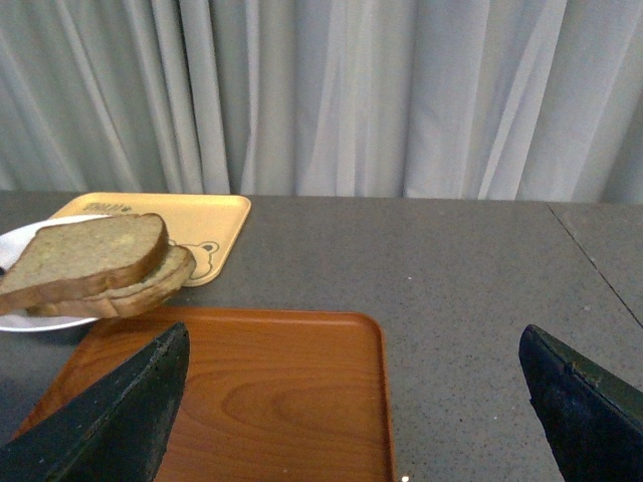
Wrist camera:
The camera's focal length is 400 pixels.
Distance, point (361, 41) to point (195, 158)?
1. 324mm
2. 506mm
Answer: 1.
What's the depth to point (216, 233)?
1. 304mm
2. 596mm
Answer: 2.
Tell me how far into the scene point (214, 407) sits, measured from the camera.
1. 202mm
2. 351mm
3. 116mm
4. 610mm
Answer: 2.
What's the distance to point (361, 41) from the camera position?
1. 544mm
2. 792mm
3. 373mm
4. 256mm
Answer: 1.
which one closer to camera, point (320, 352) or point (502, 240)?
1. point (502, 240)
2. point (320, 352)
Answer: 2.
What is the depth value of point (195, 158)?
1. 345mm
2. 672mm
Answer: 2.
